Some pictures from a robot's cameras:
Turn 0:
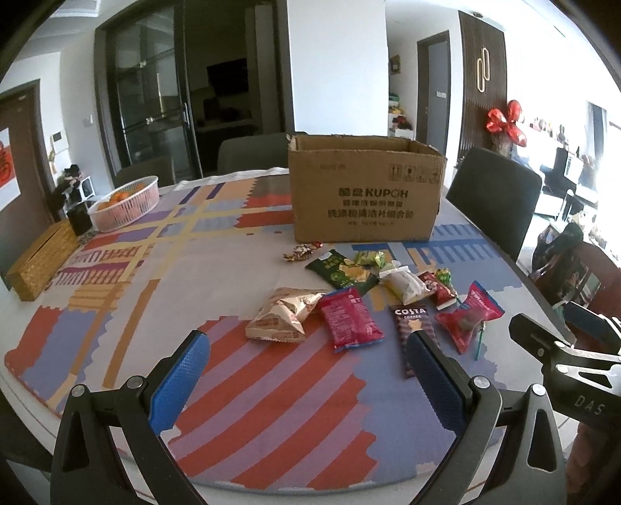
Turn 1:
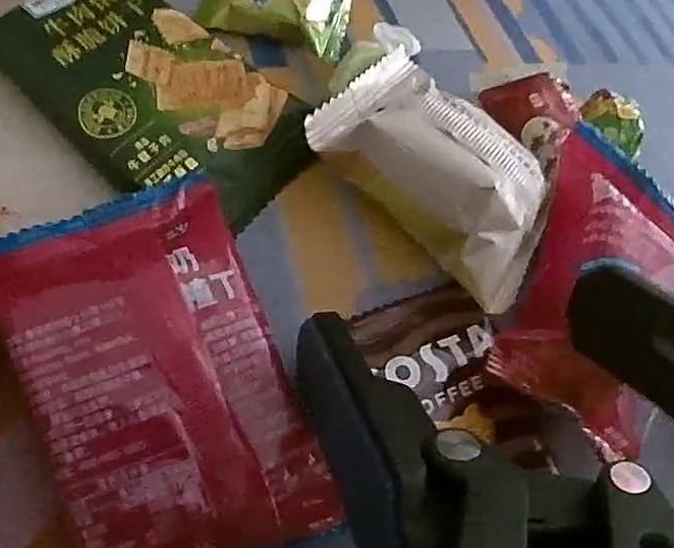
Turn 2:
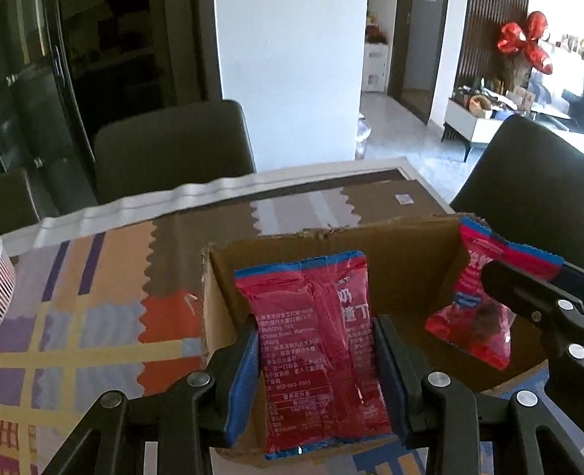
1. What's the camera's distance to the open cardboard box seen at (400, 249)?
0.248 m
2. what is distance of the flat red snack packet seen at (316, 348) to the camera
0.108 m
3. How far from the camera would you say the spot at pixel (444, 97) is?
2.133 m
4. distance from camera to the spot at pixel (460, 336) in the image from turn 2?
0.141 m
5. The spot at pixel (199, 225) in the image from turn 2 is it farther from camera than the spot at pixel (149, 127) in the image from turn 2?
nope
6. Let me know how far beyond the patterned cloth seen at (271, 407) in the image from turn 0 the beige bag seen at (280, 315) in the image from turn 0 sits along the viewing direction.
0.044 m
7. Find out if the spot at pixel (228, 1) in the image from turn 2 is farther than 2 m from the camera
nope
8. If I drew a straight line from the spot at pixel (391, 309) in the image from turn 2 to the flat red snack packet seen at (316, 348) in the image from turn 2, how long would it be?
0.237 m
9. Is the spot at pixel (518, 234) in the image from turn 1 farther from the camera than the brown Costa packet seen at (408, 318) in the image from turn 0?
nope
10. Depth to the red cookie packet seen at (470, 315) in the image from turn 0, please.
0.212 m
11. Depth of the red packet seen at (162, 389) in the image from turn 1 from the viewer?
0.107 m
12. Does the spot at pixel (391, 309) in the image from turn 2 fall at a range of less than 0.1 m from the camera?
nope
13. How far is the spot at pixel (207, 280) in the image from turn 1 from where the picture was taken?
0.118 m
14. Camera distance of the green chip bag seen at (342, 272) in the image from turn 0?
0.308 m
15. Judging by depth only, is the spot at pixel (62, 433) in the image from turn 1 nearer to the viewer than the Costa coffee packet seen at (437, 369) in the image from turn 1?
yep
